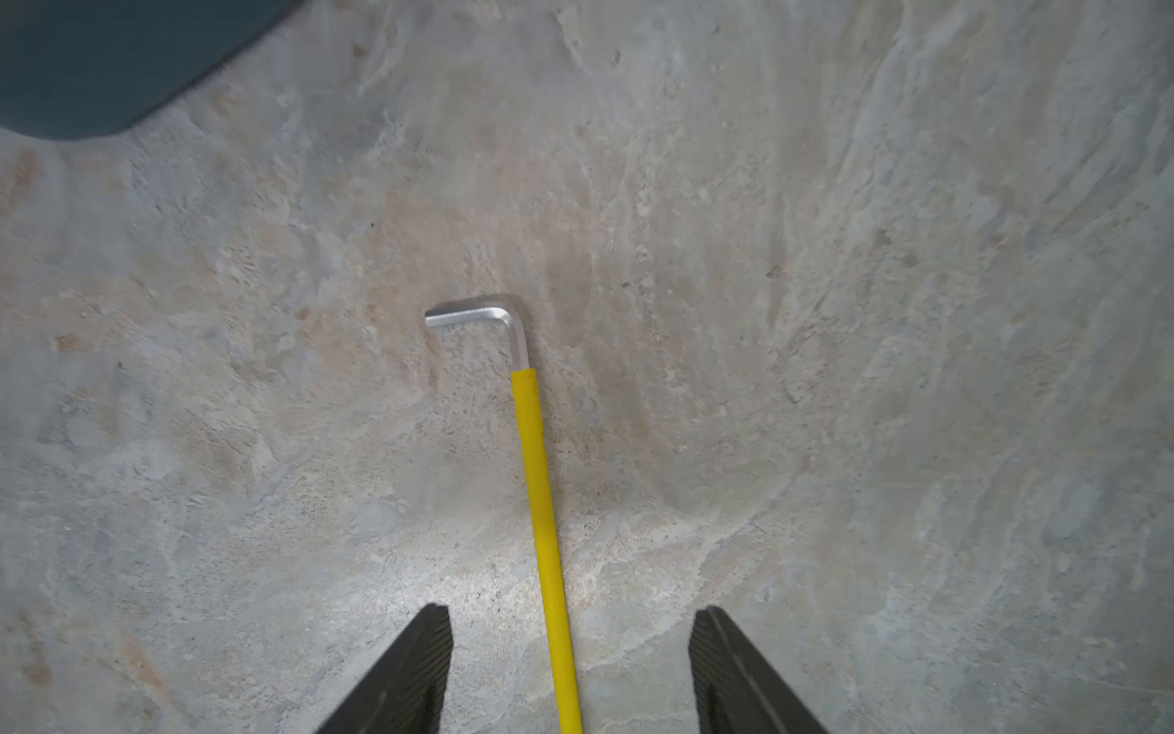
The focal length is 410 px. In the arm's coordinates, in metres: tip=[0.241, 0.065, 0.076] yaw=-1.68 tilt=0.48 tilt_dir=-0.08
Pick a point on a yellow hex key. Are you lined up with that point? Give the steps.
Yellow hex key: pixel (539, 476)
Going straight down, the gripper lands at: (577, 524)
Gap right in the image ≈ -0.014 m
Gap up in the image ≈ 0.020 m
Image right, in the arm's axes = (cos(yaw), sin(yaw)) = (cos(-1.68), sin(-1.68)) = (-0.109, -0.994)
Image up, in the arm's axes = (-sin(yaw), cos(yaw)) = (0.994, -0.109)
Move = gap right * image right + gap up * image up = -0.014 * (-0.109, -0.994) + 0.020 * (0.994, -0.109) = (0.021, 0.012) m
New position = tip + move = (0.241, 0.065) + (0.021, 0.012) = (0.262, 0.077) m
Distance to move = sqrt(0.021^2 + 0.012^2) = 0.024 m
Lined up (within 0.02 m)? 0.024 >= 0.02, so no
